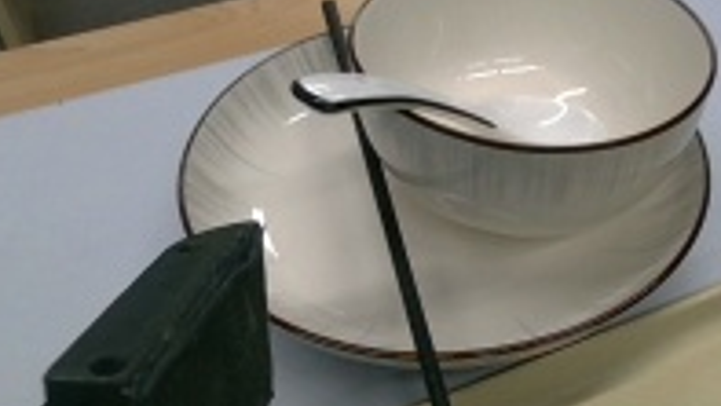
straight-line distance the point at (x=283, y=276) to the point at (x=419, y=9) (millimetres):
104
the point at (x=162, y=111) depth (millimetres):
359
the point at (x=67, y=60) camera distance (millimetres):
435
